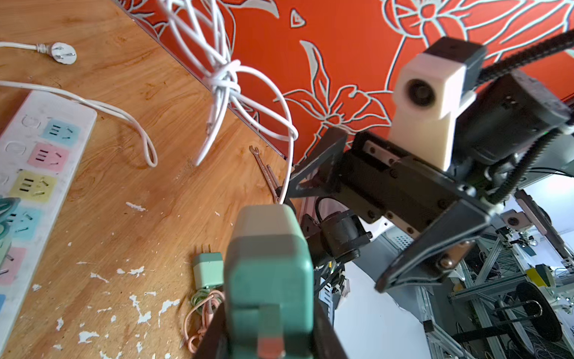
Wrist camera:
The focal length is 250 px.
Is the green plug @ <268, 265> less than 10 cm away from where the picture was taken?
yes
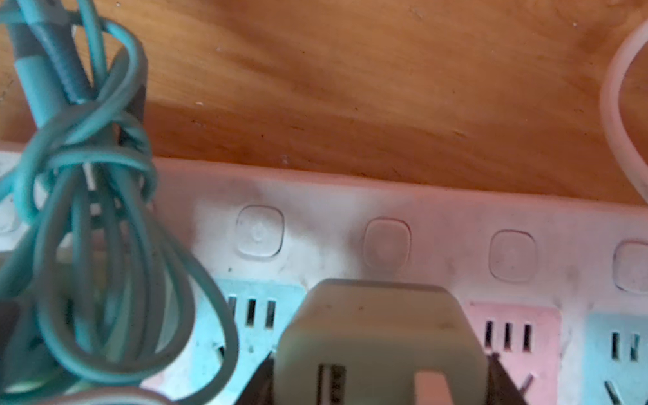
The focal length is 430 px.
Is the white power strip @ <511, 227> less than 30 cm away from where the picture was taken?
yes
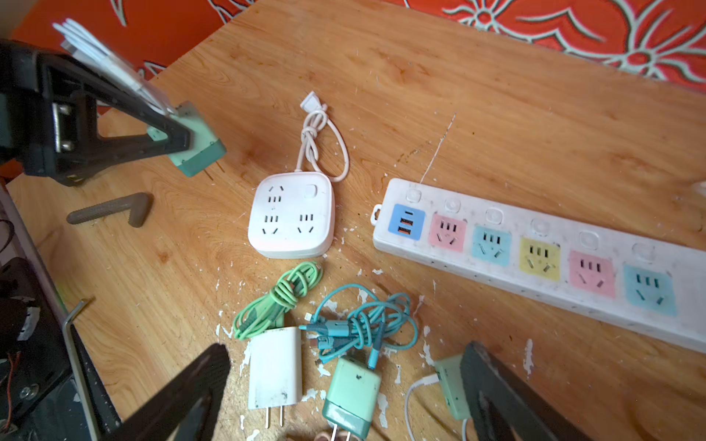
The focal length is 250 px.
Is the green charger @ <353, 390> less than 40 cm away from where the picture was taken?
yes
